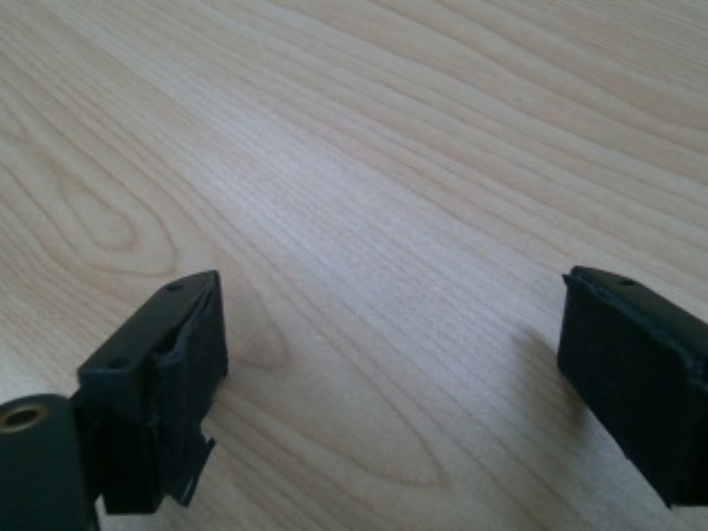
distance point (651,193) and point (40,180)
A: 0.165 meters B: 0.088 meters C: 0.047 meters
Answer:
A
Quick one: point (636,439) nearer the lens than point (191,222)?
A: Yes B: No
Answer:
A
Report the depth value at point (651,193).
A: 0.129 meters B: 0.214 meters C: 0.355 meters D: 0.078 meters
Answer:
A
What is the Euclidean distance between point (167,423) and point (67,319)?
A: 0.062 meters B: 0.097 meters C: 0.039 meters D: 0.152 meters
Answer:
A
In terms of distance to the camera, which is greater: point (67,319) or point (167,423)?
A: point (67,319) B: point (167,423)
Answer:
A
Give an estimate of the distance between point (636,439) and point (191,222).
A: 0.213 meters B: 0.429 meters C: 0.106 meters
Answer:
C
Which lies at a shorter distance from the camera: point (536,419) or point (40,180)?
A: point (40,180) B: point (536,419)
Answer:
B
